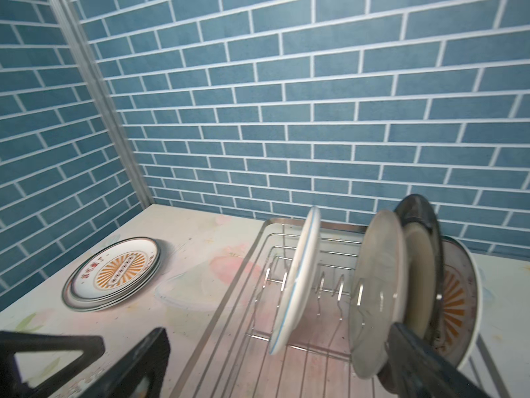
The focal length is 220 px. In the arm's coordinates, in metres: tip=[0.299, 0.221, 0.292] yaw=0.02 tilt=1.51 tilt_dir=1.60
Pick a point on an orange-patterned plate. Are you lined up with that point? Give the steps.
Orange-patterned plate: at (457, 293)
Spot straight below the gripper: below the picture
Offset right in the picture ≈ 0.201 m
Offset up in the picture ≈ 0.121 m
Picture right, in the arm's axes = (cos(yaw), sin(yaw)) = (cos(0.02), sin(0.02)) = (1.000, 0.020)
Picture up, in the arm's axes = (-sin(yaw), cos(yaw)) = (-0.020, 1.000)
Move = offset right × picture right + offset up × picture up = 0.201 × (1.000, 0.020) + 0.121 × (-0.020, 1.000) = (0.199, 0.125) m
Goal = tip + move = (0.299, 0.221) + (0.199, 0.125) = (0.498, 0.346) m
Length of the move = √(0.199² + 0.125²) = 0.235 m
Lined up (within 0.02 m)? 0.235 ≥ 0.02, so no
